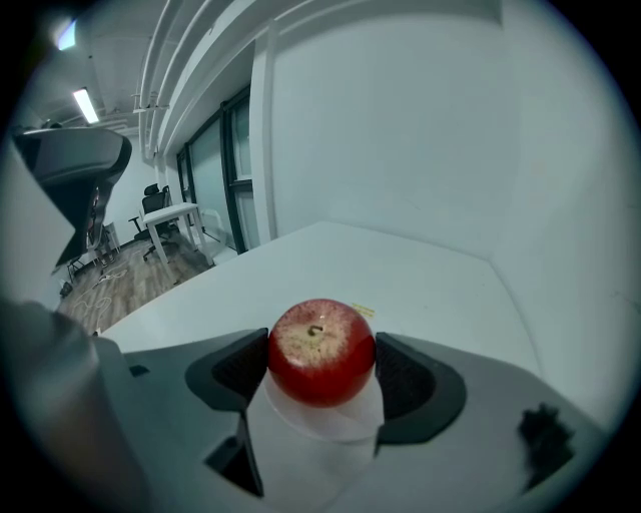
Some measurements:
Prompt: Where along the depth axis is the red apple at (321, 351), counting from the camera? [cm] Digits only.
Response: 6.9

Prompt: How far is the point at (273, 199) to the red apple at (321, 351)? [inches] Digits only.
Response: 30.7

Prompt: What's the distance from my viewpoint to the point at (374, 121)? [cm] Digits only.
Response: 35.9

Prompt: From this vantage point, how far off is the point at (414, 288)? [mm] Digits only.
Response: 236

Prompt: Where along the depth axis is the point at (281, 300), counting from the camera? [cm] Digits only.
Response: 21.9

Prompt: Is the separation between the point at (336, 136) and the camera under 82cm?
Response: Yes.

